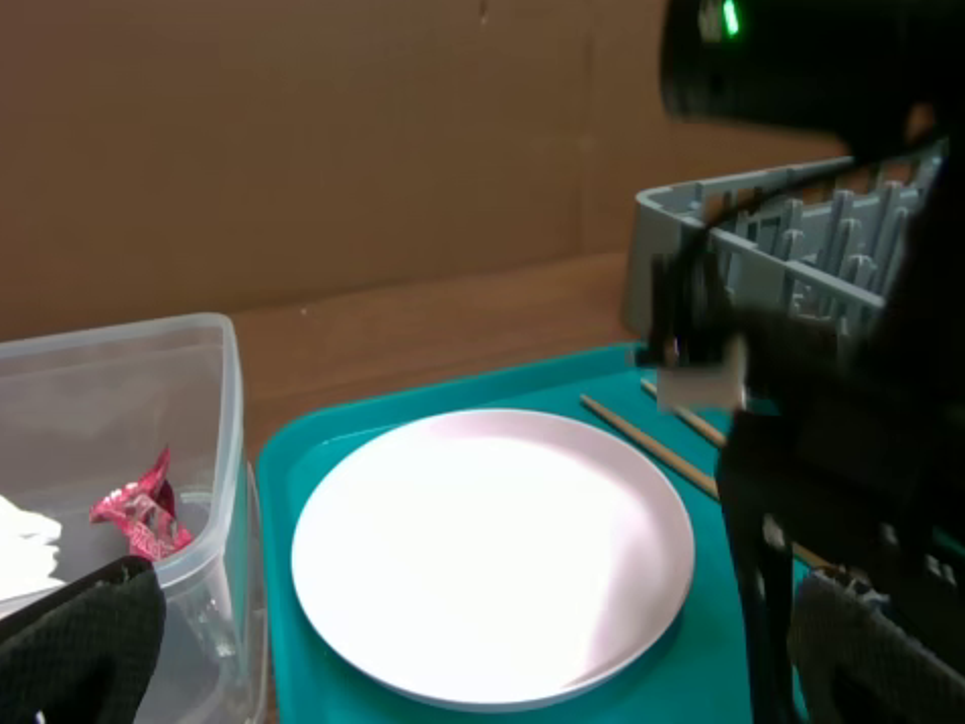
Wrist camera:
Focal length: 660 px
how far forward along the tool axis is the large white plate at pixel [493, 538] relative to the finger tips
roughly 182 mm
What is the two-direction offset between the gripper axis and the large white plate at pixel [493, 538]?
7 mm right, then 149 mm down
